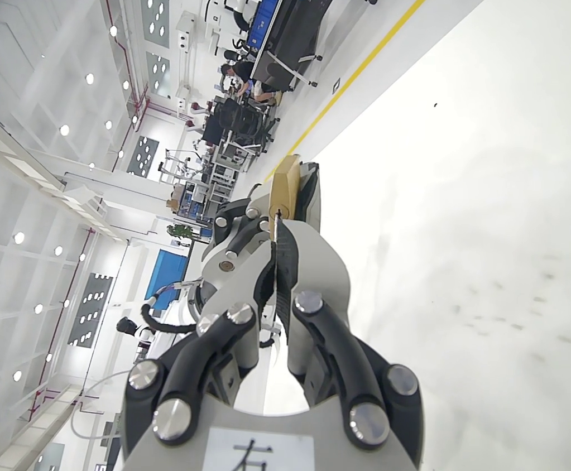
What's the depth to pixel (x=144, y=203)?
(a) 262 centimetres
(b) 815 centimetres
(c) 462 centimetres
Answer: c
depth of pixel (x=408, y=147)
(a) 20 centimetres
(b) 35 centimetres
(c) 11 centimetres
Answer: b
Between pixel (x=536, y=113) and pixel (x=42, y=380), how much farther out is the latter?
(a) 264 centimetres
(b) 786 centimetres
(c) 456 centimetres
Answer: c
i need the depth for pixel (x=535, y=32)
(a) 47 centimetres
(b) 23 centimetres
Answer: b
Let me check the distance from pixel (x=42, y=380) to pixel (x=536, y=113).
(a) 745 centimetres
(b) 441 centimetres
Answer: a
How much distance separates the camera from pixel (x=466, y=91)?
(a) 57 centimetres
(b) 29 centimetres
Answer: b
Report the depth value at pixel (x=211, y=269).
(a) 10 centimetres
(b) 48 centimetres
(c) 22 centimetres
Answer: c
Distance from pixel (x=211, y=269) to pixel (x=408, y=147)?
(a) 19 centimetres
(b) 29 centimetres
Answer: b
